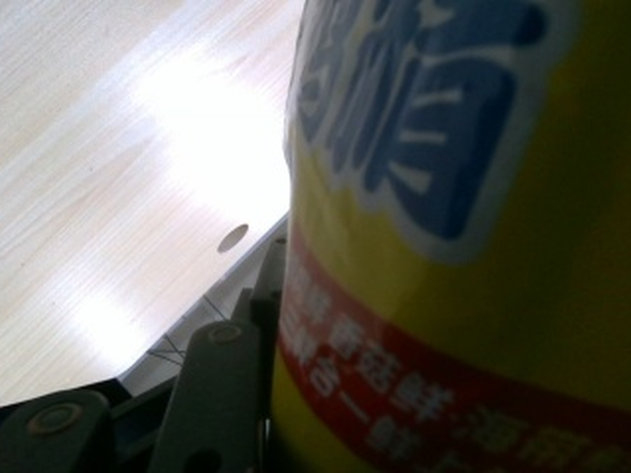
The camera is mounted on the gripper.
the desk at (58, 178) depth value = 26.7 cm
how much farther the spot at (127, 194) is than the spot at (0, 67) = 13.4 cm
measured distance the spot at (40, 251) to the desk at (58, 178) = 6.9 cm
